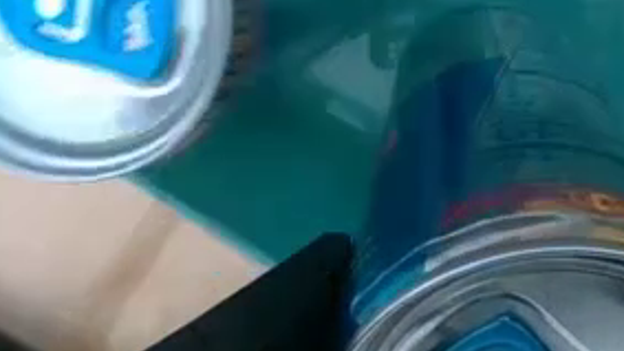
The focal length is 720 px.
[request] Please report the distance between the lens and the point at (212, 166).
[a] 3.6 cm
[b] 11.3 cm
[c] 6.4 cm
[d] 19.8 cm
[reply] [d] 19.8 cm
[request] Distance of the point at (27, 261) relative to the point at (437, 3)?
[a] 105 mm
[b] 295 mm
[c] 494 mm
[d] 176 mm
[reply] [d] 176 mm
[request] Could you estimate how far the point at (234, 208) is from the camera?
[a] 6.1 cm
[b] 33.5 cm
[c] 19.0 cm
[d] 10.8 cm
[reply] [c] 19.0 cm
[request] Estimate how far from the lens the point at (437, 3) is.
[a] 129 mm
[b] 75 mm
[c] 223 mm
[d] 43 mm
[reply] [c] 223 mm
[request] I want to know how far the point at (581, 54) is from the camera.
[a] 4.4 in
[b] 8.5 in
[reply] [b] 8.5 in
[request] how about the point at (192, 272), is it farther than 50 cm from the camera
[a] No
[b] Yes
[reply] [a] No
